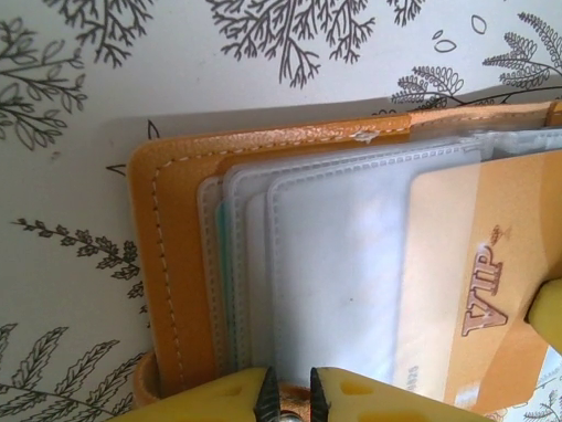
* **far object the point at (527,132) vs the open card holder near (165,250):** point at (527,132)
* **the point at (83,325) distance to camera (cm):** 7.8
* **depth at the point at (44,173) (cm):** 6.7
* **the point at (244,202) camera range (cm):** 7.6
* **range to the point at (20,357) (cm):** 7.5
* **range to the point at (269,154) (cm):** 7.8
